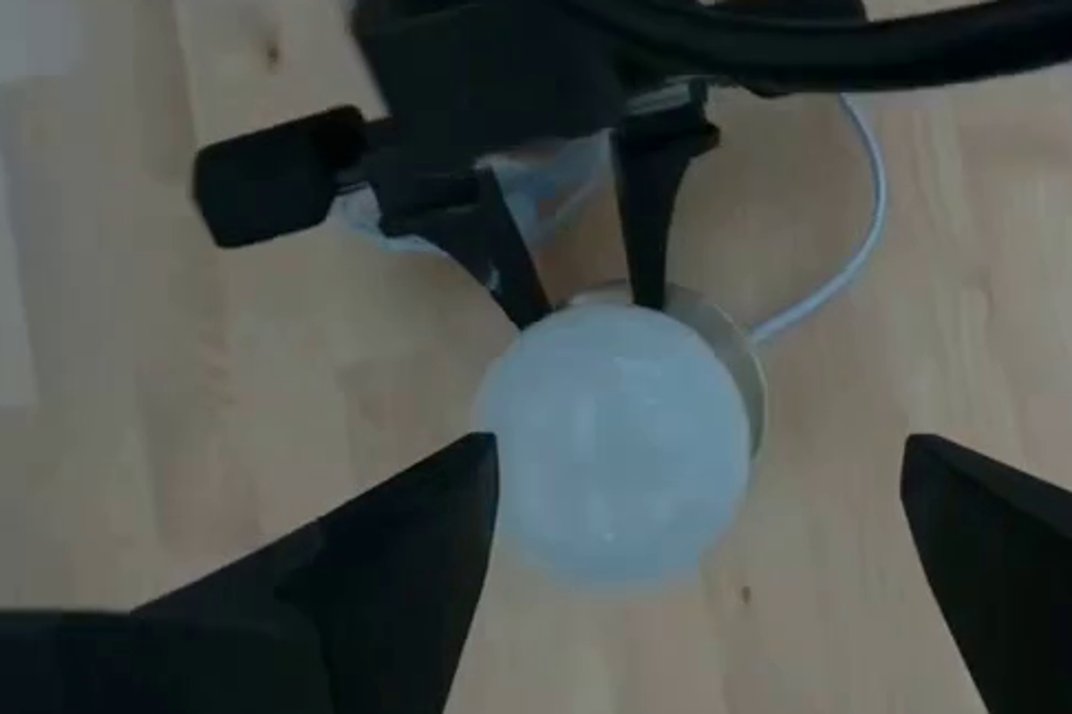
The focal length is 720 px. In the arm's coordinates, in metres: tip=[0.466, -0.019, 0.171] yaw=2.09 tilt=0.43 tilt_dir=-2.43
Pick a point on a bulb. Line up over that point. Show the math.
Bulb: at (616, 441)
Where the gripper would land: (696, 432)
Offset right in the image ≈ -0.017 m
Offset up in the image ≈ -0.002 m
Image right, in the arm's axes = (cos(yaw), sin(yaw)) = (cos(2.09), sin(2.09)) = (-0.496, 0.868)
Image up, in the arm's axes = (-sin(yaw), cos(yaw)) = (-0.868, -0.496)
Move = offset right × image right + offset up × image up = -0.017 × (-0.496, 0.868) + (-0.002) × (-0.868, -0.496) = (0.010, -0.014) m
Goal = tip + move = (0.466, -0.019) + (0.010, -0.014) = (0.476, -0.033) m
Length of the move = √(0.010² + (-0.014)²) = 0.017 m
Lined up already (within 0.02 m)? 0.017 < 0.02, so yes
